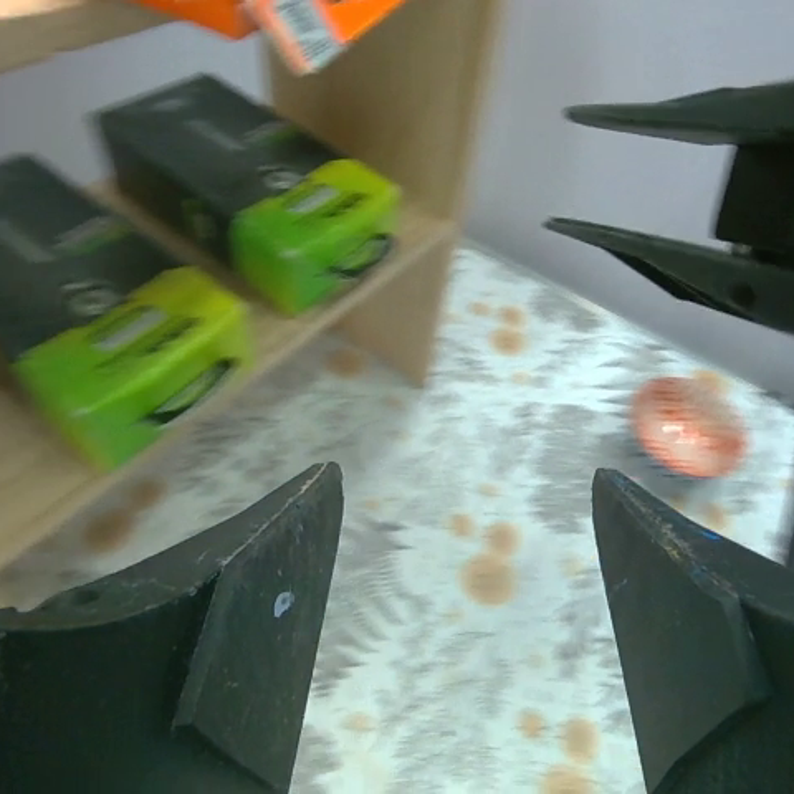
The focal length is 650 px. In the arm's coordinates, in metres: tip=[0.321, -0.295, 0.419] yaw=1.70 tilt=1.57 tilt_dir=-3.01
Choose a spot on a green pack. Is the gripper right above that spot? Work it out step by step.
Green pack: pixel (298, 215)
Going straight down, the gripper lands at: (383, 784)
Error right in the image ≈ -0.090 m
Error up in the image ≈ 0.257 m
Image right, in the arm's axes = (cos(yaw), sin(yaw)) = (cos(1.70), sin(1.70)) = (-0.129, 0.992)
Image up, in the arm's axes = (-sin(yaw), cos(yaw)) = (-0.992, -0.129)
Move = error right * image right + error up * image up = -0.090 * (-0.129, 0.992) + 0.257 * (-0.992, -0.129) = (-0.243, -0.122) m
New position = tip + move = (0.321, -0.295) + (-0.243, -0.122) = (0.078, -0.417) m
Length of the move = sqrt((-0.243)^2 + (-0.122)^2) = 0.272 m
Lined up (within 0.02 m)? 0.272 >= 0.02, so no
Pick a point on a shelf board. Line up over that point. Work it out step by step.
Shelf board: pixel (23, 480)
Going straight down, the gripper lands at: (383, 784)
Error right in the image ≈ -0.197 m
Error up in the image ≈ 0.089 m
Image right, in the arm's axes = (cos(yaw), sin(yaw)) = (cos(1.70), sin(1.70)) = (-0.129, 0.992)
Image up, in the arm's axes = (-sin(yaw), cos(yaw)) = (-0.992, -0.129)
Move = error right * image right + error up * image up = -0.197 * (-0.129, 0.992) + 0.089 * (-0.992, -0.129) = (-0.063, -0.207) m
New position = tip + move = (0.321, -0.295) + (-0.063, -0.207) = (0.258, -0.502) m
Length of the move = sqrt((-0.063)^2 + (-0.207)^2) = 0.216 m
Lined up before moving (within 0.02 m)? 0.216 >= 0.02, so no
